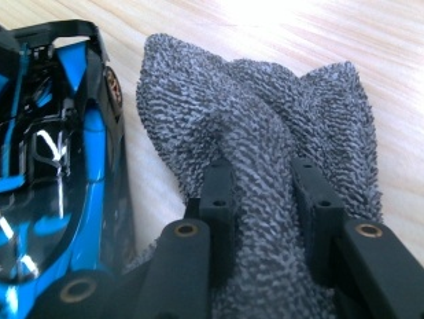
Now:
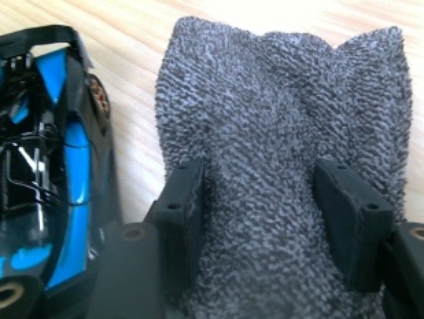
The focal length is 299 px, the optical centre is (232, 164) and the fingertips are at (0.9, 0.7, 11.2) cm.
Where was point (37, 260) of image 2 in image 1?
[57, 228]
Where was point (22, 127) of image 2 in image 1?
[46, 110]
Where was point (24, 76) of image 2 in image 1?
[47, 64]
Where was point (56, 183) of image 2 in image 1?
[76, 162]
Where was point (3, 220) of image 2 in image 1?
[29, 191]
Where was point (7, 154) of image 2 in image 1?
[33, 133]
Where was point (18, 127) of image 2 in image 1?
[42, 110]
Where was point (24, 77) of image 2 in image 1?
[47, 66]
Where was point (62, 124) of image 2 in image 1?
[82, 110]
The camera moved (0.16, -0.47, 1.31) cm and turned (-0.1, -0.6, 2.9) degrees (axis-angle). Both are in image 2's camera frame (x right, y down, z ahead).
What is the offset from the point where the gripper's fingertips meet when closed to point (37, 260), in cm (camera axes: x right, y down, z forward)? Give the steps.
In image 1: (57, 228)
Lens distortion: small
With the camera's turn undone = (57, 228) rotated by (0.1, 0.6, -2.9) degrees = (65, 236)
Parallax in x = 65 - 37 = 28 px
Pixels from centre = 65 - 232 = -167 px
Depth = (focal length × move right - pixels from centre × move ahead) / parallax = (299 × 0.16 - (-167) × 1.31) / 28 = (47.84 - (-218.77)) / 28 = 266.61 / 28 = 9.5 cm
Right of the camera = (x - centre x) × depth / focal length = (37 - 232) × 9.5 / 299 = -6.2 cm
Down from the camera = (y - centre y) × depth / focal length = (260 - 164) × 9.5 / 299 = 3.1 cm
Offset = (right, down, depth) - fingertips = (-6.2, 3.1, 9.5) - (0.9, 0.7, 11.2) = (-7.1, 2.4, -1.7) cm
Would the fingertips close on that exact spot? no
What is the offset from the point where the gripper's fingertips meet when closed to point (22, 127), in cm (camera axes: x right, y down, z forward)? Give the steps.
In image 1: (46, 110)
Lens distortion: small
With the camera's turn undone = (46, 110) rotated by (0.1, 0.6, -2.9) degrees = (48, 119)
Parallax in x = 48 - 22 = 26 px
Pixels from centre = 48 - 232 = -184 px
Depth = (focal length × move right - pixels from centre × move ahead) / parallax = (299 × 0.16 - (-184) × 1.31) / 26 = (47.84 - (-241.04)) / 26 = 288.88 / 26 = 11.1 cm
Right of the camera = (x - centre x) × depth / focal length = (22 - 232) × 11.1 / 299 = -7.8 cm
Down from the camera = (y - centre y) × depth / focal length = (127 - 164) × 11.1 / 299 = -1.4 cm
Offset = (right, down, depth) - fingertips = (-7.8, -1.4, 11.1) - (0.9, 0.7, 11.2) = (-8.7, -2.1, -0.1) cm
Would the fingertips close on that exact spot? no
